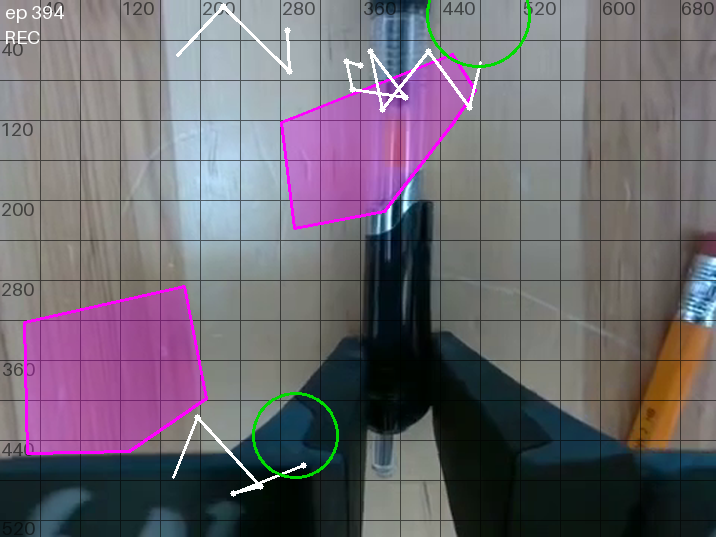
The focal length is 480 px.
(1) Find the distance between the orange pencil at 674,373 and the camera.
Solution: about 0.101 metres
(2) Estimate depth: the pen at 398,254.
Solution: about 0.095 metres
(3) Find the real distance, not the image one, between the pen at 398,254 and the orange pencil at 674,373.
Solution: about 0.064 metres
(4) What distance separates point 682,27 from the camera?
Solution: about 0.094 metres
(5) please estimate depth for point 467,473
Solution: about 0.076 metres
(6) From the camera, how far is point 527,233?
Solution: about 0.100 metres
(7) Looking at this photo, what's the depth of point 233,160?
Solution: about 0.099 metres
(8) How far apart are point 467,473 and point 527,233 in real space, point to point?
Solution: about 0.050 metres
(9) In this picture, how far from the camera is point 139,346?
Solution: about 0.106 metres
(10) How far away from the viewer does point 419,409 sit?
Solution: about 0.099 metres
